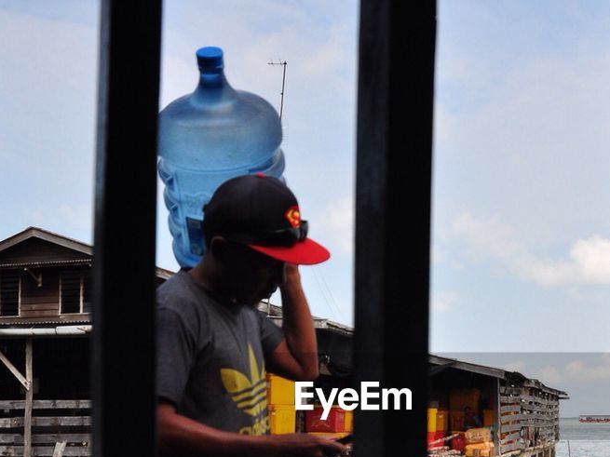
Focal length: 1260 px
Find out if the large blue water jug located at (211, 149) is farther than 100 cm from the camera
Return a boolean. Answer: True
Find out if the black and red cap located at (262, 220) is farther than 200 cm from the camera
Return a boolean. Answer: True
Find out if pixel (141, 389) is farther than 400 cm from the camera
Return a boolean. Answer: False
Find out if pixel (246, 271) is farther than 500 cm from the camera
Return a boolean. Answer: False
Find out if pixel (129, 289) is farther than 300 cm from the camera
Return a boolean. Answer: False
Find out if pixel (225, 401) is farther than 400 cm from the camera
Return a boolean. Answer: False
